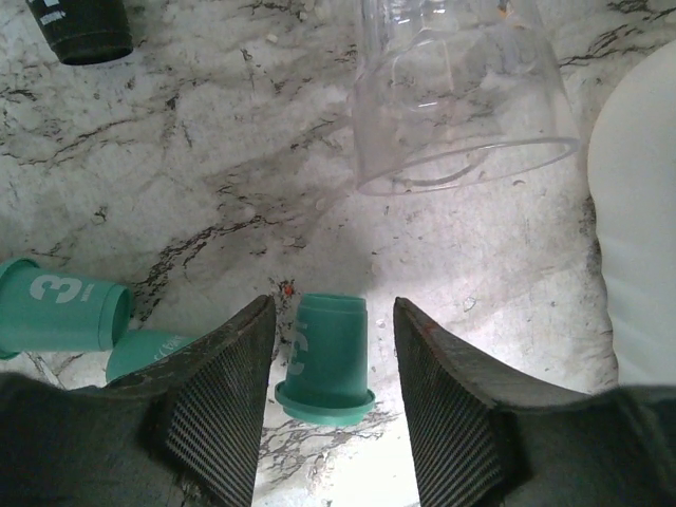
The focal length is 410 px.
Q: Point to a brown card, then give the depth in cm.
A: Not visible
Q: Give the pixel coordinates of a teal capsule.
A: column 326, row 359
